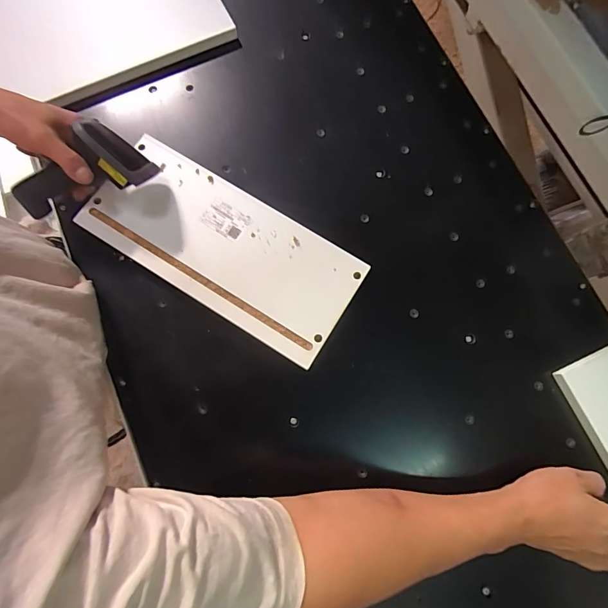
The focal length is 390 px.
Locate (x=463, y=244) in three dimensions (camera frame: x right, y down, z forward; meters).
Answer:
(0.211, -0.079, 0.509)

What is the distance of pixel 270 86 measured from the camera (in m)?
0.563

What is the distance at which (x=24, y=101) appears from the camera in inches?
16.69

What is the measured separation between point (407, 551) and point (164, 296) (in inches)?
14.90

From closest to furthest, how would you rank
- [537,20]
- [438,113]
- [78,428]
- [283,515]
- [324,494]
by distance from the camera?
[78,428] → [283,515] → [324,494] → [537,20] → [438,113]

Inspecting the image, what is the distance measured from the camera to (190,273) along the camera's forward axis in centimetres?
47.6

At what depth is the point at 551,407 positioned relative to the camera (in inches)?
18.18

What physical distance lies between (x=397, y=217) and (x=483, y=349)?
202 millimetres

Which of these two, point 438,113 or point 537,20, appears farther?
point 438,113

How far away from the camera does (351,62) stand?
22.42 inches

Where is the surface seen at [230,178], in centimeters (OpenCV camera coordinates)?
(-10.0, -17.0, 52.4)

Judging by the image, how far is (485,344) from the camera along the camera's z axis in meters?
0.481

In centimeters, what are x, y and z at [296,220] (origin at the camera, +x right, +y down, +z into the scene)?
(-0.9, -10.7, 49.3)

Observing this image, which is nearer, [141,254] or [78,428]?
[78,428]

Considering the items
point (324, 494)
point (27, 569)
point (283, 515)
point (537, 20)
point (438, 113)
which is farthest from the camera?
point (438, 113)

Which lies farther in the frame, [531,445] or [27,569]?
[531,445]

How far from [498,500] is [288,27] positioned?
0.680 m

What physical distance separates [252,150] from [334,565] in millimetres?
488

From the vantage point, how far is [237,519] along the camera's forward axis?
0.278 metres

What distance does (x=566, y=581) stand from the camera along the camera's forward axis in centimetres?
43.1

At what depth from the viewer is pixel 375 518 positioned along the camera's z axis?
1.115ft

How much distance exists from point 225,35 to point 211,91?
92 mm

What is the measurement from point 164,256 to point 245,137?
208 millimetres
